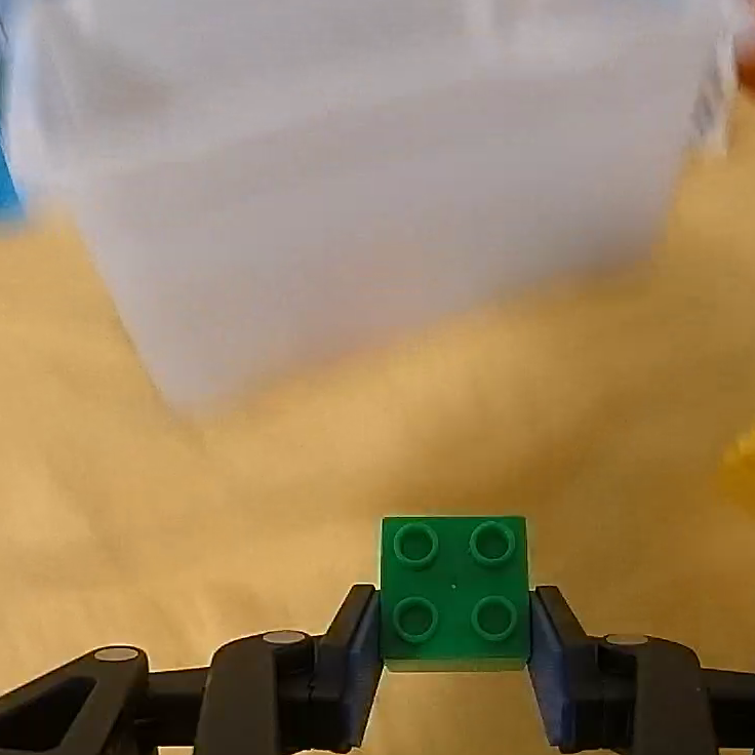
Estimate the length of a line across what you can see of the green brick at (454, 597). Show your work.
Real size ≈ 3.1 cm
Edges: (454, 516), (454, 670)
Apparent size = 670 - 516 = 154 px
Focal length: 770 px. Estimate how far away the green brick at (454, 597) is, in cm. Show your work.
Depth = focal length * real size / apparent size = 770 * 3.1 / 154 = 15.5 cm
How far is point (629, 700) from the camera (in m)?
0.10
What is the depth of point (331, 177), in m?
0.23
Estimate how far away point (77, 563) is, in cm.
24.3
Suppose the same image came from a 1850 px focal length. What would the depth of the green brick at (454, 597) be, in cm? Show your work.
Depth = focal length * real size / apparent size = 1850 * 3.1 / 154 = 37.2 cm
